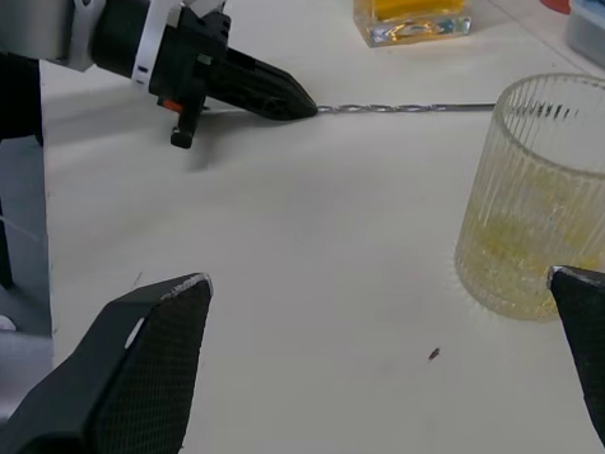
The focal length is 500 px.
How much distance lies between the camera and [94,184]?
0.994 feet

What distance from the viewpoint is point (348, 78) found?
0.378 meters

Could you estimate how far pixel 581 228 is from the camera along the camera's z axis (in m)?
0.186

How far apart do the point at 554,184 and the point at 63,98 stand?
12.87 inches

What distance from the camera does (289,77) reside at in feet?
1.107

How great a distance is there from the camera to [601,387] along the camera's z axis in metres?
0.081

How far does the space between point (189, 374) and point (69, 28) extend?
266 mm

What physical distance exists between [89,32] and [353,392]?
24.2cm

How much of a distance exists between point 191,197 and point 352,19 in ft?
0.801

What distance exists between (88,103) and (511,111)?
0.928 ft

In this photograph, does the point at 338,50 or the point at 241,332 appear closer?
the point at 241,332

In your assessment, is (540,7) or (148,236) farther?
(540,7)

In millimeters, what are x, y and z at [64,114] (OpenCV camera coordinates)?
(-161, -76, 351)

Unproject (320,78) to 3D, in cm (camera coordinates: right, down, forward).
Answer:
(1.4, -11.0, 37.8)

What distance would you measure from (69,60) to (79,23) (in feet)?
0.084

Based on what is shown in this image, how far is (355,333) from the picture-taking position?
9.12 inches

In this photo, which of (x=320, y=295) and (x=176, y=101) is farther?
(x=176, y=101)

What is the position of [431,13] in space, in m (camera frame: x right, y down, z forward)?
(0.102, -0.169, 0.398)

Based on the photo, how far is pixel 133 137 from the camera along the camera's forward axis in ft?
1.092

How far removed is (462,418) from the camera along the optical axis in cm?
20.2

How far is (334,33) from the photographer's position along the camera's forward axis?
16.73 inches

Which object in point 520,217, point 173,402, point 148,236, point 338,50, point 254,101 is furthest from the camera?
point 338,50

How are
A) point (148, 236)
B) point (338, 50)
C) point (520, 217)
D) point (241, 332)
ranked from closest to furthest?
1. point (520, 217)
2. point (241, 332)
3. point (148, 236)
4. point (338, 50)
